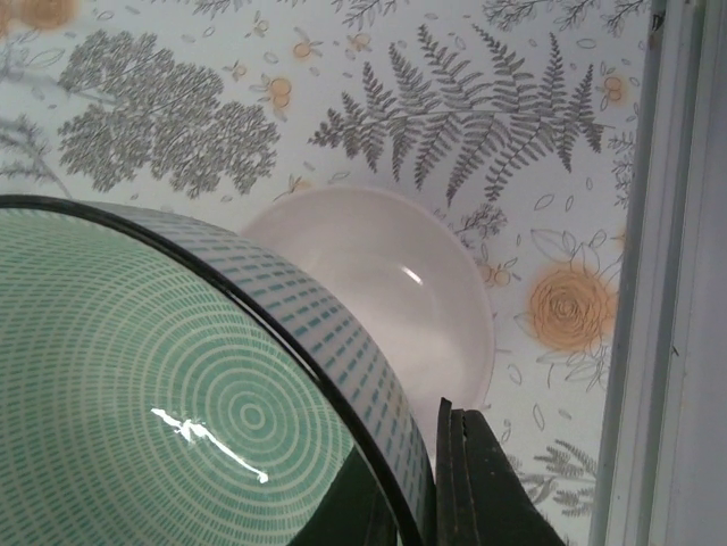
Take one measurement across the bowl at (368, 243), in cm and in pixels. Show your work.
Actual size ≈ 14.0 cm
Opposite edges: (311, 190), (484, 396)
Size in pixels = √((484 − 311)² + (396 − 190)²) = 269 px
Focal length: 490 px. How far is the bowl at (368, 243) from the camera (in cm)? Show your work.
Depth = focal length × actual size ÷ size in pixels = 490 × 14.0 ÷ 269 = 25.5 cm
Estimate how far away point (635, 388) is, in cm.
26.6
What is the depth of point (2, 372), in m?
0.106
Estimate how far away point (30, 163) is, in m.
0.263
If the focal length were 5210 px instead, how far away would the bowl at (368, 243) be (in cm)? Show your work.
Depth = focal length × actual size ÷ size in pixels = 5210 × 14.0 ÷ 269 = 271.2 cm
